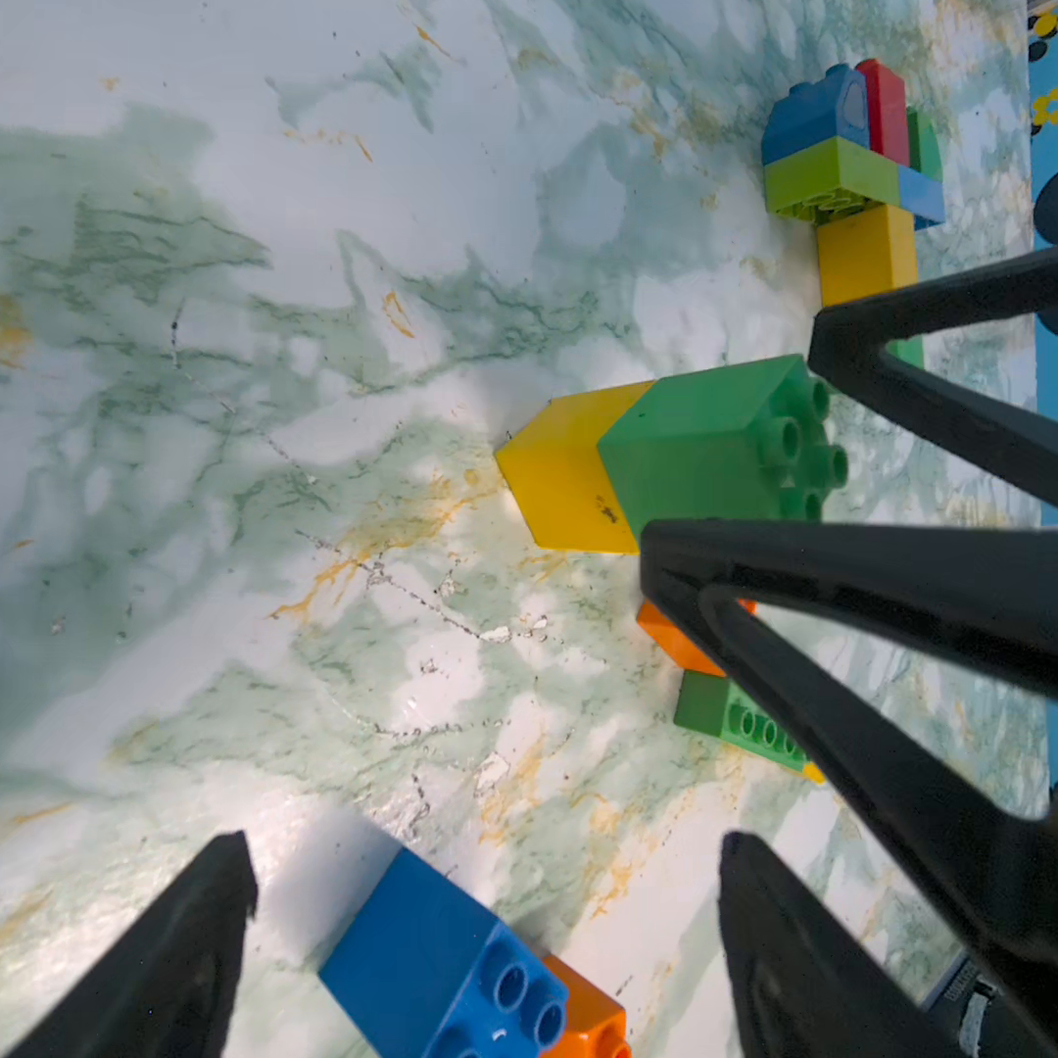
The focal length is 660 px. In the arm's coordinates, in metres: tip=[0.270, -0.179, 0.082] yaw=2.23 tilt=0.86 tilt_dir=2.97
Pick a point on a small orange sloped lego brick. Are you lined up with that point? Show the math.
Small orange sloped lego brick: pixel (595, 1030)
Spot straight below the gripper: (271, 755)
Offset right in the picture: about 0.076 m
Offset up in the picture: about -0.074 m
Picture right, in the arm's axes = (cos(yaw), sin(yaw)) = (cos(2.23), sin(2.23)) = (-0.612, 0.790)
Picture up, in the arm's axes = (-sin(yaw), cos(yaw)) = (-0.790, -0.612)
Move = offset right * picture right + offset up * picture up = 0.076 * (-0.612, 0.790) + (-0.074) * (-0.790, -0.612) = (0.012, 0.105) m
Target = tip + move = (0.270, -0.179) + (0.012, 0.105) = (0.282, -0.074) m
Length of the move = sqrt(0.012^2 + 0.105^2) = 0.106 m
Lined up (within 0.02 m)? 0.106 >= 0.02, so no
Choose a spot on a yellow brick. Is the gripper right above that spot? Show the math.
Yellow brick: pixel (550, 462)
Spot straight below the gripper: (271, 755)
Offset right in the picture: about 0.064 m
Offset up in the picture: about 0.064 m
Picture right, in the arm's axes = (cos(yaw), sin(yaw)) = (cos(2.23), sin(2.23)) = (-0.612, 0.790)
Picture up, in the arm's axes = (-sin(yaw), cos(yaw)) = (-0.790, -0.612)
Move = offset right * picture right + offset up * picture up = 0.064 * (-0.612, 0.790) + 0.064 * (-0.790, -0.612) = (-0.090, 0.011) m
Target = tip + move = (0.270, -0.179) + (-0.090, 0.011) = (0.180, -0.168) m
Length of the move = sqrt((-0.090)^2 + 0.011^2) = 0.091 m
Lined up (within 0.02 m)? 0.091 >= 0.02, so no
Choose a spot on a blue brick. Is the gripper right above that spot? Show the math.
Blue brick: pixel (432, 977)
Spot straight below the gripper: (271, 755)
Offset right in the picture: about 0.022 m
Offset up in the picture: about -0.040 m
Picture right, in the arm's axes = (cos(yaw), sin(yaw)) = (cos(2.23), sin(2.23)) = (-0.612, 0.790)
Picture up, in the arm's axes = (-sin(yaw), cos(yaw)) = (-0.790, -0.612)
Move = offset right * picture right + offset up * picture up = 0.022 * (-0.612, 0.790) + (-0.040) * (-0.790, -0.612) = (0.018, 0.042) m
Target = tip + move = (0.270, -0.179) + (0.018, 0.042) = (0.288, -0.137) m
Length of the move = sqrt(0.018^2 + 0.042^2) = 0.046 m
Lined up (within 0.02 m)? 0.046 >= 0.02, so no
